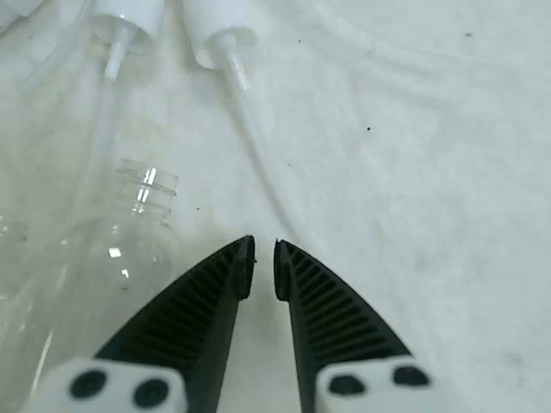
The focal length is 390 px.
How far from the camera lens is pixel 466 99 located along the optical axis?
16.4cm

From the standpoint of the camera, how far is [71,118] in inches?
6.68

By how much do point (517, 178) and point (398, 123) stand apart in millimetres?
53

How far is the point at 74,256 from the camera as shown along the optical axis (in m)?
0.159

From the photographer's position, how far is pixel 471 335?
0.151 metres

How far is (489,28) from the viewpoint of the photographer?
0.167 m

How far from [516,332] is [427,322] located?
0.034 m

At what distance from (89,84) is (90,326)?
0.103 metres

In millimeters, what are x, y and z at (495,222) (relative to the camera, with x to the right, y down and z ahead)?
(86, 6, 157)

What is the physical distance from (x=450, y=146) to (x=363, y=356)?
0.109 m

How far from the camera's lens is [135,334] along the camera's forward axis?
0.091 metres

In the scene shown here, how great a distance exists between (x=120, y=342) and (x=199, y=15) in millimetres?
124

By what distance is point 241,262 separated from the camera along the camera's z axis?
4.82 inches

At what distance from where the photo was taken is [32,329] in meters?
0.156

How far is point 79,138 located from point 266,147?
81 millimetres

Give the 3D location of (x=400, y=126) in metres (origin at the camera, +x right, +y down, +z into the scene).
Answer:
(0.050, -0.034, 0.164)

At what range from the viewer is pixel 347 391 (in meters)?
0.075

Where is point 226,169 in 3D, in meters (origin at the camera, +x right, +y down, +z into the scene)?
(-0.024, -0.016, 0.165)
